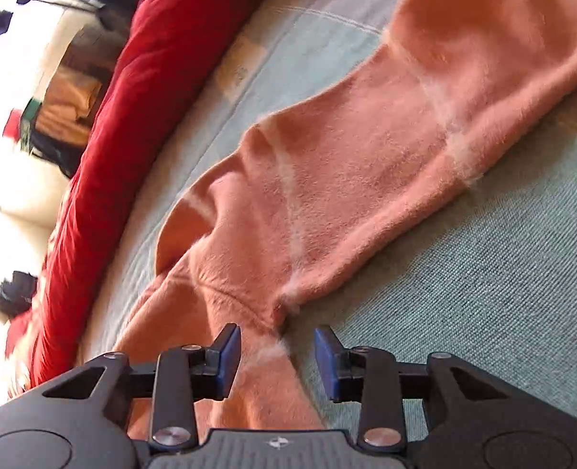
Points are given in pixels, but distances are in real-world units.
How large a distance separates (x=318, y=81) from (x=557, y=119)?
0.582 feet

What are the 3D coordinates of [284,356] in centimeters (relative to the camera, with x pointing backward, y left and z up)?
(-17.8, 0.2, -6.3)

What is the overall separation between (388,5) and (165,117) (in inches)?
11.49

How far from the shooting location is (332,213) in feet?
0.624

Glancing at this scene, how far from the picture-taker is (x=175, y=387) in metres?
0.073

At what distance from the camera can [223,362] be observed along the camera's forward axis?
0.318 ft

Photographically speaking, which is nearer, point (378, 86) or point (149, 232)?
point (378, 86)

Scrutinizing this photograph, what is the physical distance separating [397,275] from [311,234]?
54 mm

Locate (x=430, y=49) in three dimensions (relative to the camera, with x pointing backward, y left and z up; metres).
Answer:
(-0.175, -0.083, 0.108)

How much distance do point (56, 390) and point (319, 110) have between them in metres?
0.209

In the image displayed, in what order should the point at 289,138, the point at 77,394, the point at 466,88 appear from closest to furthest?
1. the point at 77,394
2. the point at 466,88
3. the point at 289,138

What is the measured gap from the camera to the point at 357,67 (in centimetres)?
21.7

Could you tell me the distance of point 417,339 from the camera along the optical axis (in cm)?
14.2

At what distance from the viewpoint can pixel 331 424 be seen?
13.8cm

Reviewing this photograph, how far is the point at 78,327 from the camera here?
1.419 feet

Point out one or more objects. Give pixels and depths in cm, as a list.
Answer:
- sweater (386, 138): 18.4 cm
- thick red blanket (147, 81): 39.4 cm

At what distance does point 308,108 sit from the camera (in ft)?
0.735

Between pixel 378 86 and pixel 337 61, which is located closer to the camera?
pixel 378 86
